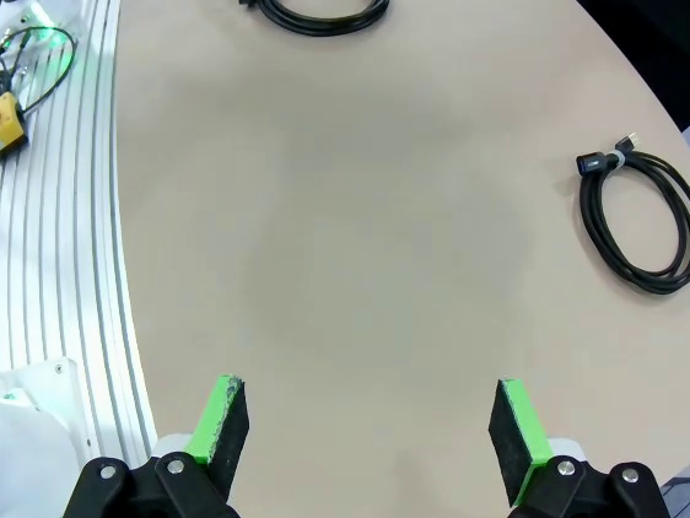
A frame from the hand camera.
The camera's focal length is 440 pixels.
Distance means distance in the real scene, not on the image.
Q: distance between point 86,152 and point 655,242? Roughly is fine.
0.71 m

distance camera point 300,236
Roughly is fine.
0.35 m

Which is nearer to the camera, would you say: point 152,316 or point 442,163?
point 152,316

